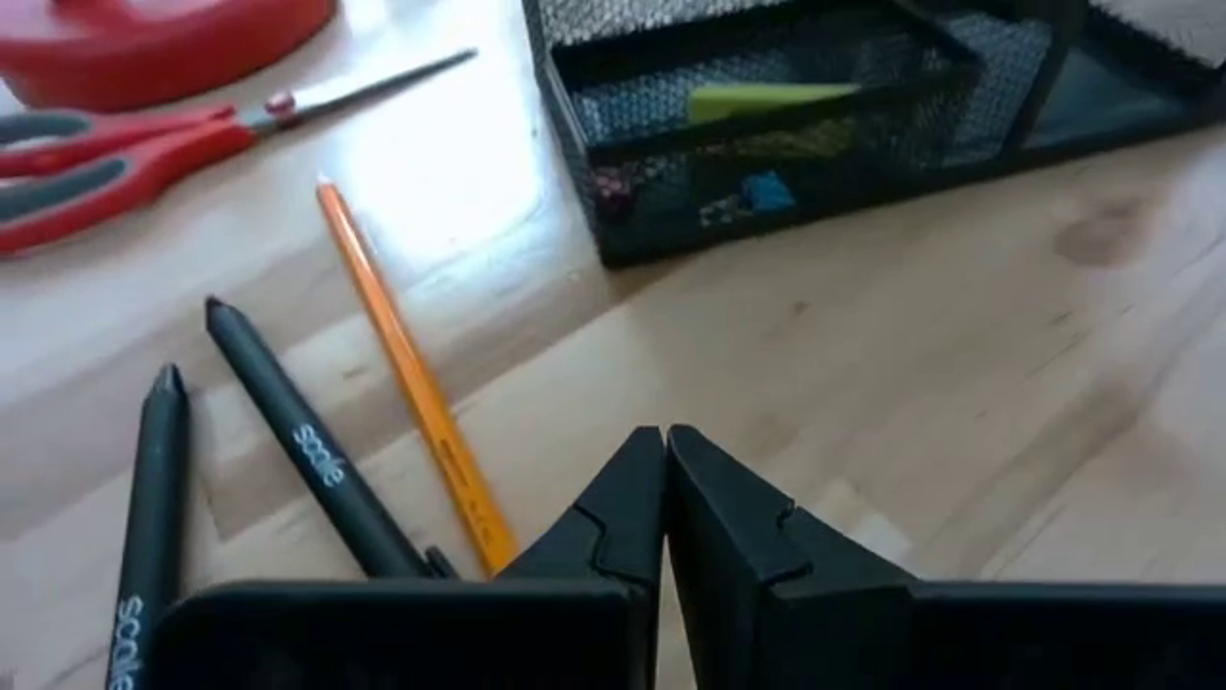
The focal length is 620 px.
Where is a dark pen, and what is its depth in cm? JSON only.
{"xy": [159, 472], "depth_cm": 13.7}
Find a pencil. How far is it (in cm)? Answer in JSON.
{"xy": [435, 422], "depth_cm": 14.4}
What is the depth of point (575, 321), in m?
0.165
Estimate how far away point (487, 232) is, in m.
0.189
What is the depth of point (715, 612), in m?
0.075
